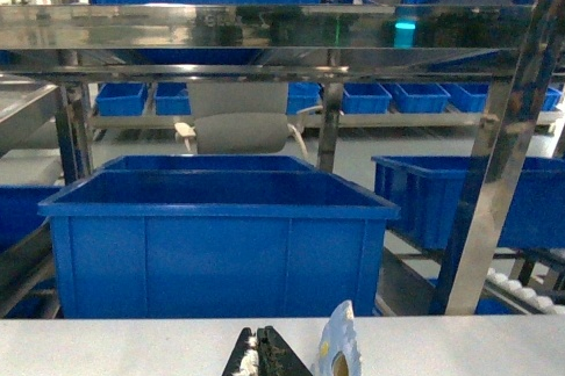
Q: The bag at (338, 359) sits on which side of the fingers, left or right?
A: Confirmed: right.
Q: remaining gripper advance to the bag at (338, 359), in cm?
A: Estimated 16 cm.
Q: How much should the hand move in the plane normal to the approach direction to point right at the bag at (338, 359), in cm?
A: You'd move 8 cm right and 16 cm down.
